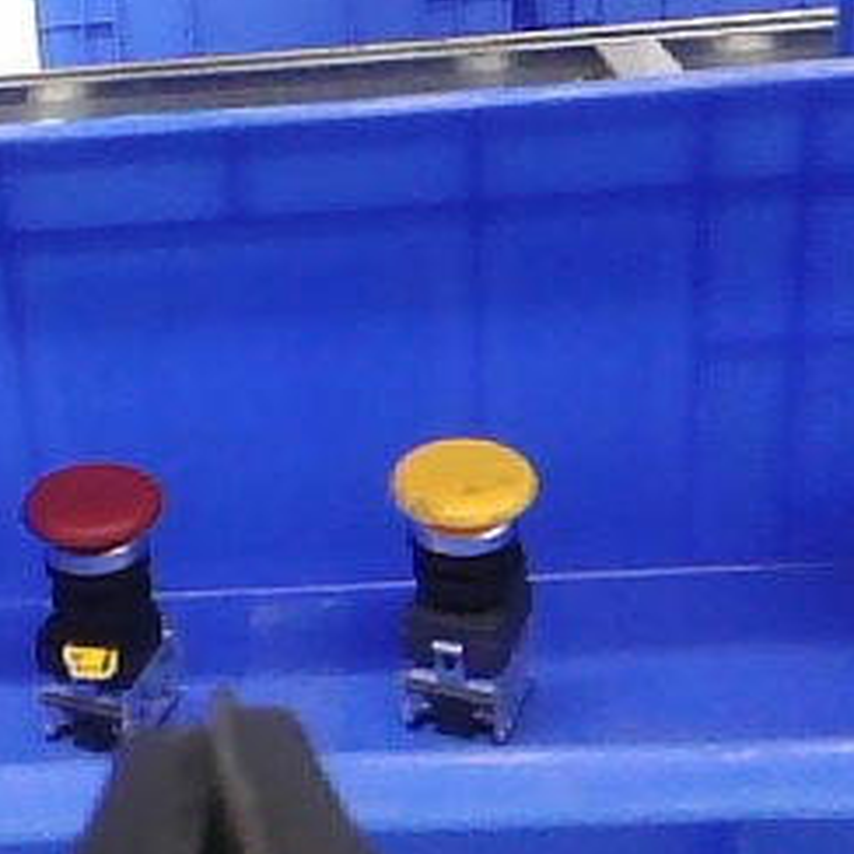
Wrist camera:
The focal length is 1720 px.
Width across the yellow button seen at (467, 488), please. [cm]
Around 3.7 cm.

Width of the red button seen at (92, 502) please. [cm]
Around 3.8 cm.

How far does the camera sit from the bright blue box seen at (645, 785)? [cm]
Around 20.7 cm.

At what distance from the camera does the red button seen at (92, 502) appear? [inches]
Around 18.6 in.

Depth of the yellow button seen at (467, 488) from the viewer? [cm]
Around 45.7 cm.

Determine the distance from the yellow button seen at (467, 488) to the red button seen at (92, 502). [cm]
Around 10.1 cm.

